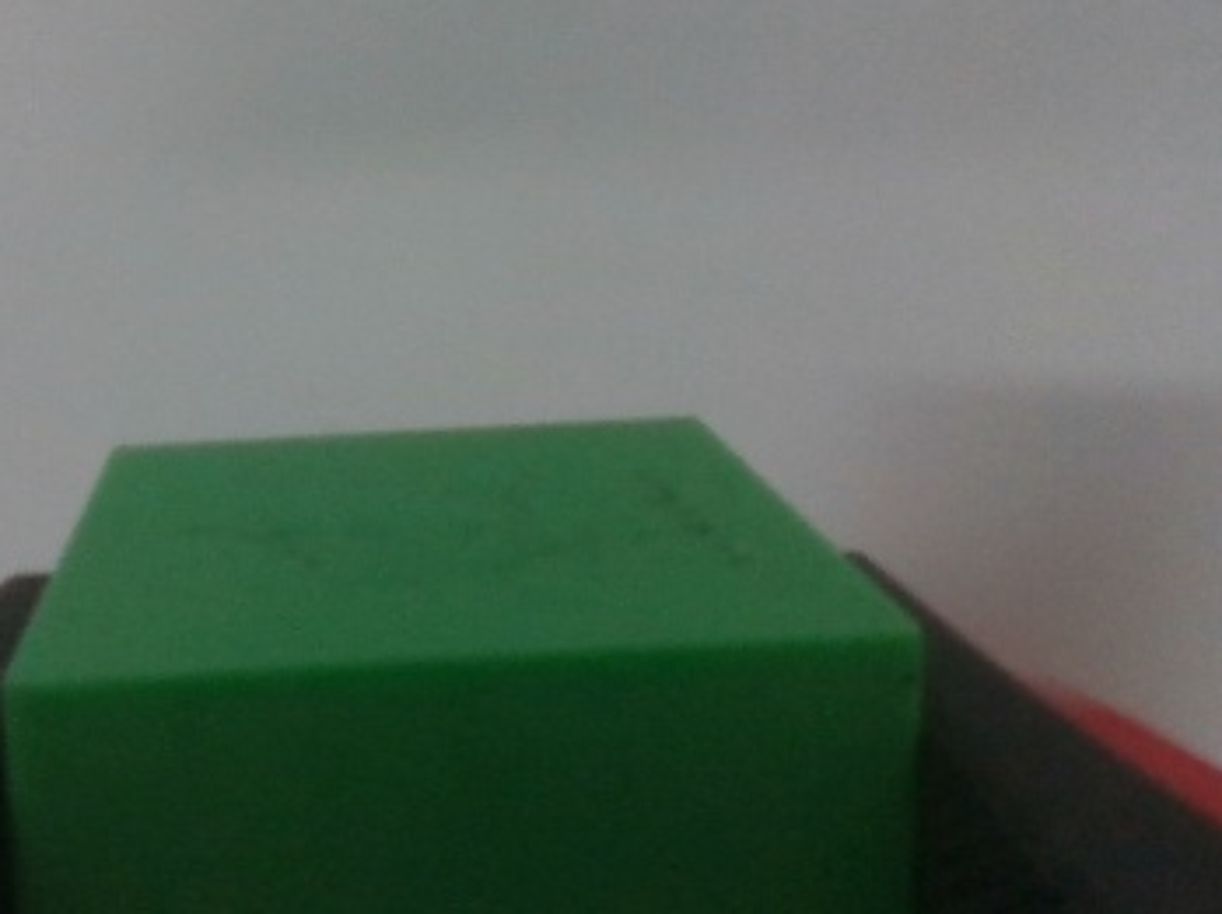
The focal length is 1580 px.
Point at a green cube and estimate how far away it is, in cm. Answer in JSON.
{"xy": [477, 667], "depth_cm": 9.9}
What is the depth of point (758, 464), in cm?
23.2
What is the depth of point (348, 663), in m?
0.098
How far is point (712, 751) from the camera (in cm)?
10.0
